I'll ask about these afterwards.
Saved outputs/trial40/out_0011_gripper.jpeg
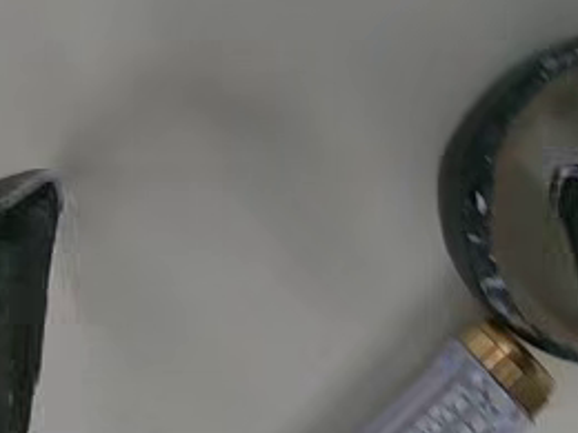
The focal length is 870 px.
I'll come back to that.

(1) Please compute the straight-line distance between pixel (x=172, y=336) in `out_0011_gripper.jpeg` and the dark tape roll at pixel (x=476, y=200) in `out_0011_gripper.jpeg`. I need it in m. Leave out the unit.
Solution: 0.039
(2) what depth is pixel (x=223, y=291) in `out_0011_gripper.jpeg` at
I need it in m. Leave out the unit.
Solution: 0.104
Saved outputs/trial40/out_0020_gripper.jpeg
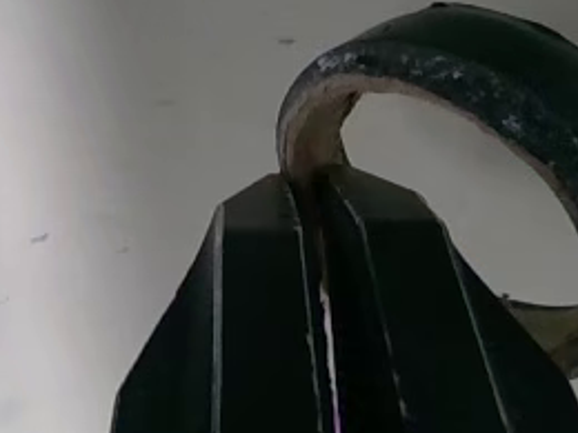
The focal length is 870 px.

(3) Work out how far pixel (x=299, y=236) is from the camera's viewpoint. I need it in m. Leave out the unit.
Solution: 0.079
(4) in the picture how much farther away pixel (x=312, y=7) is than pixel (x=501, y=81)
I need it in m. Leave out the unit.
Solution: 0.037
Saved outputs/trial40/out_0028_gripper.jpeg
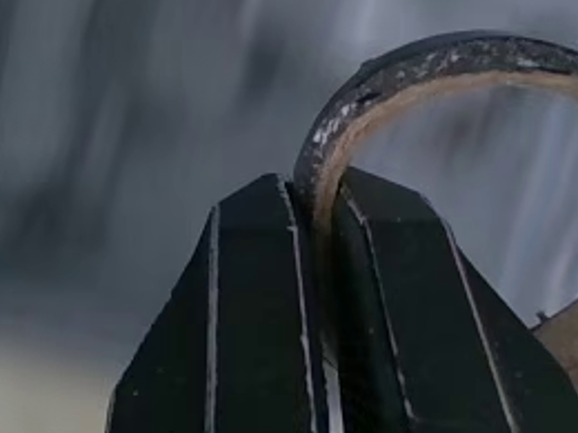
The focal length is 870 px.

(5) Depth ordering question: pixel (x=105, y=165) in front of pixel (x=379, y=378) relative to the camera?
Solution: No
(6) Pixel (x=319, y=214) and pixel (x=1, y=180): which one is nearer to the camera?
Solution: pixel (x=319, y=214)
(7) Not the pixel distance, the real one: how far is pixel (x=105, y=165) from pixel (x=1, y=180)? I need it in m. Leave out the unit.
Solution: 0.019
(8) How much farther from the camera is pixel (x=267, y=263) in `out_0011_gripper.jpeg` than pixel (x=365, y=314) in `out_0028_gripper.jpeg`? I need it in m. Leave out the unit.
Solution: 0.034
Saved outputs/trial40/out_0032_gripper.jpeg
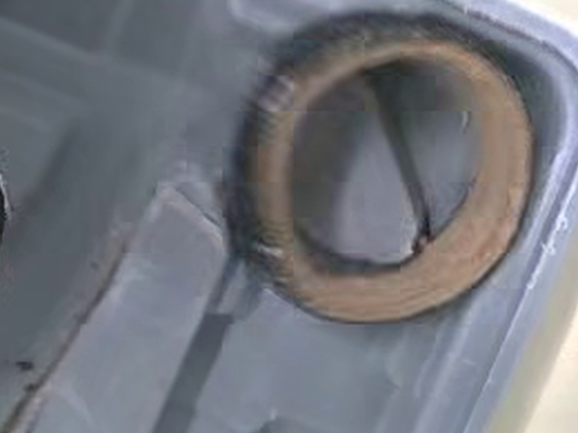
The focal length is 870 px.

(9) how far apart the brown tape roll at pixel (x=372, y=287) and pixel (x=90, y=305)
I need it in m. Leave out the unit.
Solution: 0.040
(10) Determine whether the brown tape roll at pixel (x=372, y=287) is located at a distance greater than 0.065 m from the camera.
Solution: Yes
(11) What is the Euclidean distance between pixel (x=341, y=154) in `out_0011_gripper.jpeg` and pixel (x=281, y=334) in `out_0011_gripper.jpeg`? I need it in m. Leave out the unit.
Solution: 0.023
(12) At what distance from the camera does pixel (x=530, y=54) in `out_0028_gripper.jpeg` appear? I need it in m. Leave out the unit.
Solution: 0.081
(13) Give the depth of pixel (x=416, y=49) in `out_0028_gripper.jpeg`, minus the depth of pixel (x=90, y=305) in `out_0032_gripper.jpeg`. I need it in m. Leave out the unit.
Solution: -0.041
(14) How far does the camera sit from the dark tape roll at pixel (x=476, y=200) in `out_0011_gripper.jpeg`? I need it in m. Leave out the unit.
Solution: 0.105
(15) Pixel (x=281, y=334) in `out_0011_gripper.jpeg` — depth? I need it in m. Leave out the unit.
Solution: 0.107
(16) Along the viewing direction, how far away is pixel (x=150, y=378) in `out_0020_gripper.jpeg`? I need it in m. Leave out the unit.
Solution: 0.067
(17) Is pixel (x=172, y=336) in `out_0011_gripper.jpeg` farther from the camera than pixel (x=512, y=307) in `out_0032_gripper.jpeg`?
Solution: No
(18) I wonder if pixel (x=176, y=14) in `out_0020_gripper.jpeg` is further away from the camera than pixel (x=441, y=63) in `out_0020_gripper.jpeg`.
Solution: Yes
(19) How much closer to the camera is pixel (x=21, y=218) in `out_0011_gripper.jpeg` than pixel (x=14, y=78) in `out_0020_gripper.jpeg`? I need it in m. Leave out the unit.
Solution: 0.036
